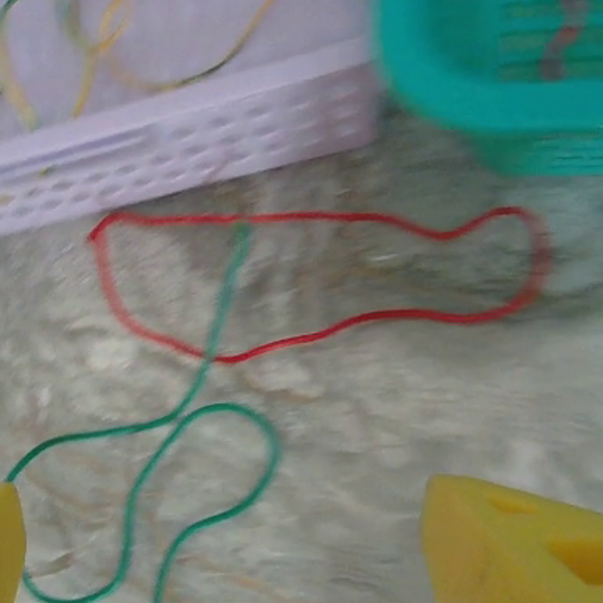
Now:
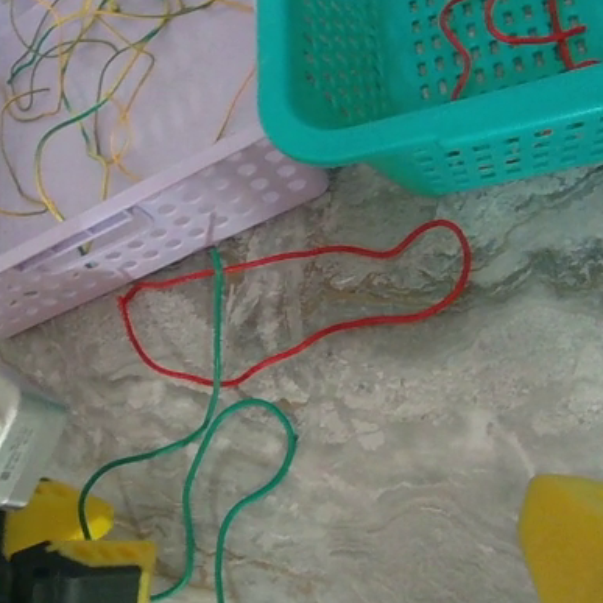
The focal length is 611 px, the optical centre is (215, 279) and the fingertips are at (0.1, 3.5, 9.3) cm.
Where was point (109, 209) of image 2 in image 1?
[114, 124]
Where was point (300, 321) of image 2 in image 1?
[320, 298]
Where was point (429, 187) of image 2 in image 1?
[509, 165]
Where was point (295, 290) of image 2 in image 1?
[317, 258]
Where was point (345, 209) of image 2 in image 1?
[392, 169]
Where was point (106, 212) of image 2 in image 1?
[109, 127]
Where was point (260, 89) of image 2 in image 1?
[382, 5]
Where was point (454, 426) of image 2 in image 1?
[495, 455]
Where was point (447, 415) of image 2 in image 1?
[489, 441]
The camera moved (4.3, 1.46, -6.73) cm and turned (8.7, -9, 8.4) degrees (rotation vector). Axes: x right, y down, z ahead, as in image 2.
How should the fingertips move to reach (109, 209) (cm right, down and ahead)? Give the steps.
Match in image 1: (114, 124)
Lens distortion: small
Without the rotation = (114, 124) rotated by (-8.7, 9, -8.4) degrees = (198, 230)
Parallax in x = 198 - 109 = 89 px
Pixels from centre = 198 - 215 = -17 px
Depth = (focal length * move right - pixels from centre * move ahead) / parallax = (611 * 4.3 - (-17) * (-6.73)) / 89 = (2627.3 - 114.41) / 89 = 2512.89 / 89 = 28.2 cm
Right of the camera = (x - centre x) * depth / focal length = (109 - 215) * 28.2 / 611 = -4.9 cm
Down from the camera = (y - centre y) * depth / focal length = (209 - 279) * 28.2 / 611 = -3.2 cm
From the fingertips = (right, down, depth) - fingertips = (-4.9, -3.2, 28.2) - (0.1, 3.5, 9.3) = (-5.0, -6.7, 18.9) cm
Would the fingertips close on that exact spot? no
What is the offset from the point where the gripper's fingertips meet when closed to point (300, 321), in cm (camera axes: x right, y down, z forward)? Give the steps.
Match in image 1: (320, 298)
Lens distortion: small
Without the rotation = (320, 298) rotated by (-8.7, 9, -8.4) degrees = (433, 371)
Parallax in x = 433 - 300 = 133 px
Pixels from centre = 433 - 215 = 218 px
Depth = (focal length * move right - pixels from centre * move ahead) / parallax = (611 * 4.3 - 218 * (-6.73)) / 133 = (2627.3 - (-1467.14)) / 133 = 4094.44 / 133 = 30.8 cm
Right of the camera = (x - centre x) * depth / focal length = (300 - 215) * 30.8 / 611 = 4.3 cm
Down from the camera = (y - centre y) * depth / focal length = (321 - 279) * 30.8 / 611 = 2.1 cm
From the fingertips = (right, down, depth) - fingertips = (4.3, 2.1, 30.8) - (0.1, 3.5, 9.3) = (4.2, -1.4, 21.5) cm
Would the fingertips close on that exact spot? no
